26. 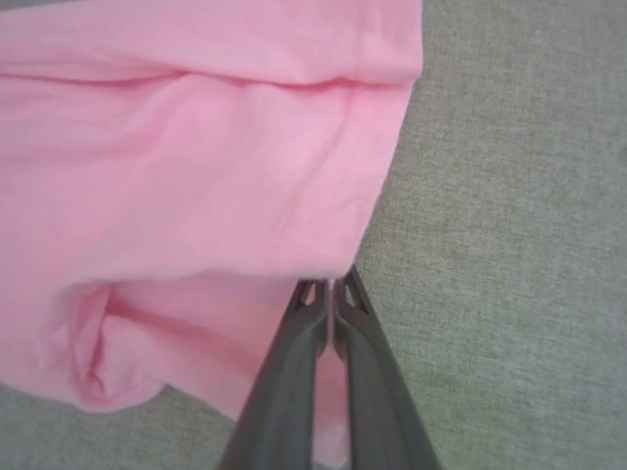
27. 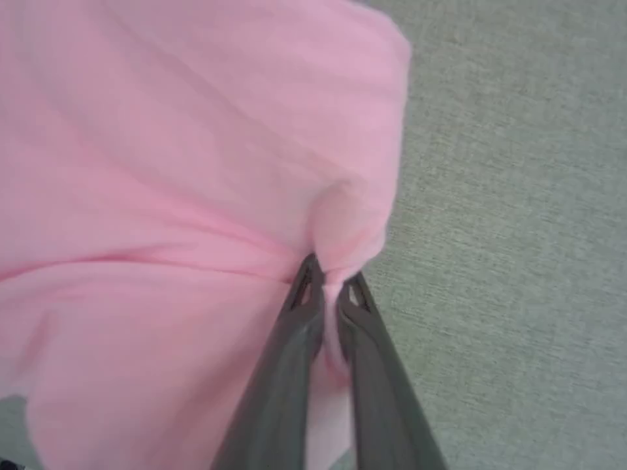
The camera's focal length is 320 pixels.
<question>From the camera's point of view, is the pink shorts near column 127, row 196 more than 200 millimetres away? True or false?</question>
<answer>False</answer>
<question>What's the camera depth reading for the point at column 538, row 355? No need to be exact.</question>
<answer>121 millimetres</answer>
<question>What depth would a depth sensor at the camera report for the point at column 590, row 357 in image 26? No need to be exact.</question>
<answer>100 millimetres</answer>
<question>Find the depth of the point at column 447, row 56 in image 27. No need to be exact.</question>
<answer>120 millimetres</answer>
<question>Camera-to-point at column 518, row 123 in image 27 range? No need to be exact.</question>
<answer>120 millimetres</answer>
